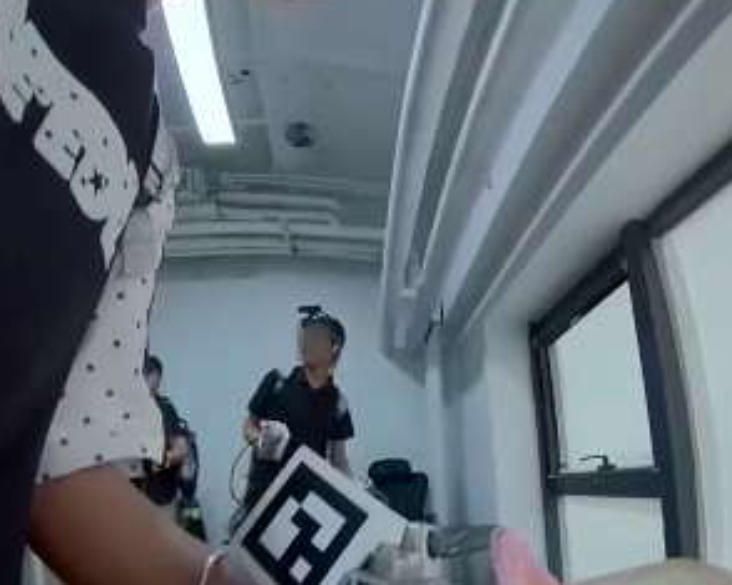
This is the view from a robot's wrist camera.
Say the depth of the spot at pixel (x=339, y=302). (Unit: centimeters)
309.1 centimeters
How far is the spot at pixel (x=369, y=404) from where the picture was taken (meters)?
2.695 meters
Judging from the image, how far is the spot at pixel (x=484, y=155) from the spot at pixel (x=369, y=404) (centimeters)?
196.6 centimeters
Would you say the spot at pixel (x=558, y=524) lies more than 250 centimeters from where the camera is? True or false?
False
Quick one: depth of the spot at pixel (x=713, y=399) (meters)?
0.709 meters
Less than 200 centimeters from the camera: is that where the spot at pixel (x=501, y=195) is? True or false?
True
